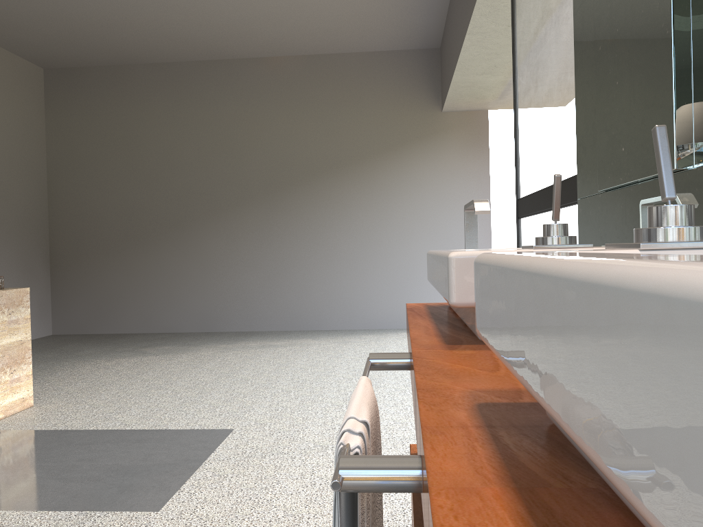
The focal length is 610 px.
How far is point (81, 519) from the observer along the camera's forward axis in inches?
79.1

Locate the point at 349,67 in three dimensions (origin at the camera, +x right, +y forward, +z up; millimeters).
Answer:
(-19, 6582, 2053)

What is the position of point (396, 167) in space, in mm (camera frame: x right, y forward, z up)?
(484, 6557, 966)

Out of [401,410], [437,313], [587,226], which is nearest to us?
[437,313]

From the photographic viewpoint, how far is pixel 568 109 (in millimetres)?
3636

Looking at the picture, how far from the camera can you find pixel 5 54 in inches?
244

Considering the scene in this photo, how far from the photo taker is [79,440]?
287 cm

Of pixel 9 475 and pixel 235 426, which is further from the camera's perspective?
pixel 235 426

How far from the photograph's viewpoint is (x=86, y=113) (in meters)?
6.82

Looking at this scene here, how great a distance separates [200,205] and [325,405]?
3.92 metres

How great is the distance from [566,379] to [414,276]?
6.31 m

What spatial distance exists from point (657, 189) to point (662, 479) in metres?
1.08

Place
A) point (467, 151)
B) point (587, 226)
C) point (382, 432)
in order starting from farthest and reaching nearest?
point (467, 151), point (382, 432), point (587, 226)

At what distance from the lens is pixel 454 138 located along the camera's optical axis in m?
6.50

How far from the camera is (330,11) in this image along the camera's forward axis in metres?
5.43

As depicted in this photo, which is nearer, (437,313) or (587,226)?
(437,313)

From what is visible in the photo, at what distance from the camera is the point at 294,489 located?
2209 mm

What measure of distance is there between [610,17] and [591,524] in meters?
1.24

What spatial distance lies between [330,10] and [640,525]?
5609 mm

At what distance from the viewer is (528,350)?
36 centimetres

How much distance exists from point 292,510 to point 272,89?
5381 millimetres

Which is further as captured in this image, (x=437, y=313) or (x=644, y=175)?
(x=437, y=313)

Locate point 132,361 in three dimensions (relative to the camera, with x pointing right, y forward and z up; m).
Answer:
(-1.80, 5.00, -0.85)
